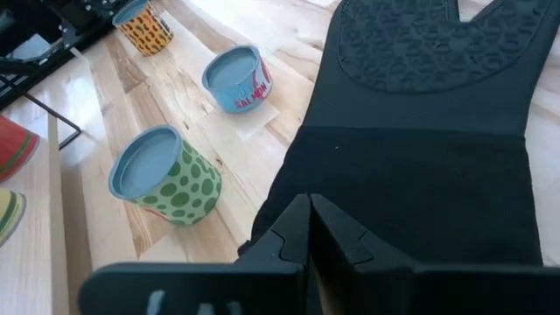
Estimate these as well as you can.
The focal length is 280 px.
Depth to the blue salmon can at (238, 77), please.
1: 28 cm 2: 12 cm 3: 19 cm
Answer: 1
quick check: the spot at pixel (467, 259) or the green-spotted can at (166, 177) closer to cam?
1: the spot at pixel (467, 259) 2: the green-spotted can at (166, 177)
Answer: 1
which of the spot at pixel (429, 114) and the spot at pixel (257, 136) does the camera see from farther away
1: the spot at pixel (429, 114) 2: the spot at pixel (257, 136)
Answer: 2
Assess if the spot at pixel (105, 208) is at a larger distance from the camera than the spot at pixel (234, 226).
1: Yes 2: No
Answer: 1
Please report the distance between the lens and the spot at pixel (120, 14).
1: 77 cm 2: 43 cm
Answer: 2
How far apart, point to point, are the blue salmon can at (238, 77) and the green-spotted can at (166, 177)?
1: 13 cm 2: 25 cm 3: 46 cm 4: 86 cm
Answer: 1
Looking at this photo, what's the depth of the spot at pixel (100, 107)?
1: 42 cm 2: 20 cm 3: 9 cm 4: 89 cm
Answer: 1
